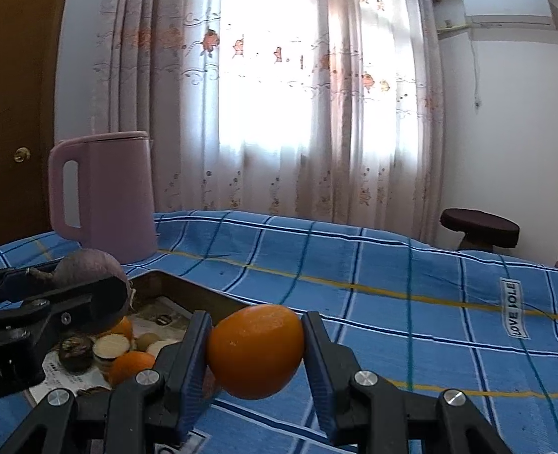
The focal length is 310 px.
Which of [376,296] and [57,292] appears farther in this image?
[376,296]

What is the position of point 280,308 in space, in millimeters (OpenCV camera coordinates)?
(1, 30, 111)

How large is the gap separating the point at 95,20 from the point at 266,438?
1232mm

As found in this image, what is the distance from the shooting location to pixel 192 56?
1027 mm

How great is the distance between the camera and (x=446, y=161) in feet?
7.323

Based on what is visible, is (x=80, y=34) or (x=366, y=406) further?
(x=80, y=34)

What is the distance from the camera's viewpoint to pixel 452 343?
0.886 ft

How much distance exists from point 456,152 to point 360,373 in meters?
2.615

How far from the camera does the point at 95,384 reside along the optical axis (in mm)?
194

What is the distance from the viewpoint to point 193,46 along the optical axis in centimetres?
102.0

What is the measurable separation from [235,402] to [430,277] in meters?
0.293

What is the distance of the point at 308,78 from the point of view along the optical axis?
1346 millimetres

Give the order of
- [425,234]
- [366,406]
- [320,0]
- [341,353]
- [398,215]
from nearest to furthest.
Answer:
[366,406]
[341,353]
[320,0]
[398,215]
[425,234]

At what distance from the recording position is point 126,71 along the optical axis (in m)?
0.861

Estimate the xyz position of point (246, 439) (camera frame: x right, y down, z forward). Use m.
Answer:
(-0.019, 0.143, 0.169)

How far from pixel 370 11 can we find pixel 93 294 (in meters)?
2.048

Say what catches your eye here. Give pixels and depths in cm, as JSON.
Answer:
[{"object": "blue plaid tablecloth", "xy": [398, 346], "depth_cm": 27.4}]

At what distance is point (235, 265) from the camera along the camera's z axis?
0.447m
